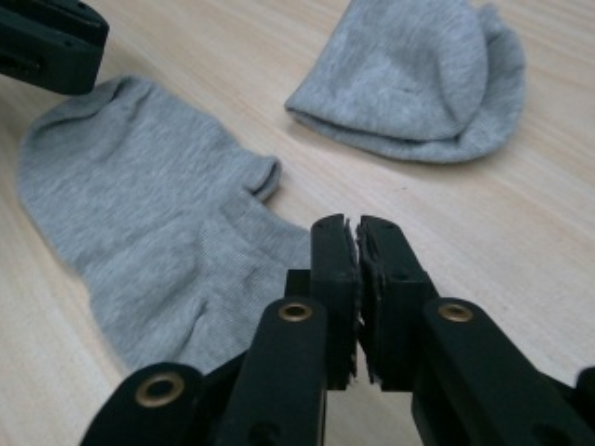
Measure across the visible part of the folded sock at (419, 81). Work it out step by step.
Actual size ≈ 8.6 cm
Opposite edges: (302, 81), (523, 81)
Size in the image = 523 − 302 = 221 px
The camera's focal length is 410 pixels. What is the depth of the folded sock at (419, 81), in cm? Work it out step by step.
Distance = focal length × actual size ÷ size in the image = 410 × 8.6 ÷ 221 = 16.0 cm
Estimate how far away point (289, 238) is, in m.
0.133
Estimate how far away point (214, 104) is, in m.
0.185
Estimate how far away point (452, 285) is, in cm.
13.5
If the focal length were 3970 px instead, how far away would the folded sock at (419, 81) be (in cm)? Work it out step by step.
Distance = focal length × actual size ÷ size in the image = 3970 × 8.6 ÷ 221 = 154.5 cm
